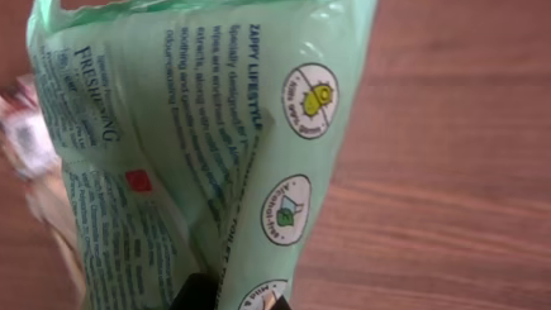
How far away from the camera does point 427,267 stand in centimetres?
35.0

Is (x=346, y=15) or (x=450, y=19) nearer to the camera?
(x=346, y=15)

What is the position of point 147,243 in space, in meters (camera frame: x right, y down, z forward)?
(-0.030, 0.021, 0.094)

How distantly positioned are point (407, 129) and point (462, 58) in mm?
74

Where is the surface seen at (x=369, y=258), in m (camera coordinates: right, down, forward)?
(0.074, 0.084, 0.341)

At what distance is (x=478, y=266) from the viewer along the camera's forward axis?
35.8 cm

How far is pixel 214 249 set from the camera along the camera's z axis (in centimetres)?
8.9

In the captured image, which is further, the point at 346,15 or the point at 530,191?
the point at 530,191

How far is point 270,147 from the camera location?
7.5cm

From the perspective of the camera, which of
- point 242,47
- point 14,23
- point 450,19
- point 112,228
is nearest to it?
point 242,47

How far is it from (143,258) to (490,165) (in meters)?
0.333

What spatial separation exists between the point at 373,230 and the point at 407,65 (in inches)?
5.34

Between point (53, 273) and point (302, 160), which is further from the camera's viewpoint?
point (53, 273)

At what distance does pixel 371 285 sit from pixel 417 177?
0.094m

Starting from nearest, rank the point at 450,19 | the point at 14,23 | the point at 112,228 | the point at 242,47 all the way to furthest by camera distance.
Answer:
the point at 242,47 → the point at 112,228 → the point at 14,23 → the point at 450,19

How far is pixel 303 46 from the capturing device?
0.073 m

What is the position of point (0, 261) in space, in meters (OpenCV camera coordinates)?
(-0.210, 0.082, 0.292)

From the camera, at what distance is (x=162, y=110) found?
82 millimetres

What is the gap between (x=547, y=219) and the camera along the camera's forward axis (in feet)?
1.204

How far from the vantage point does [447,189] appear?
351 millimetres

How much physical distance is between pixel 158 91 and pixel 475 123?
329 mm

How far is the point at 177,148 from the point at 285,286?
3.5cm

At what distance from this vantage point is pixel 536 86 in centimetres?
36.1
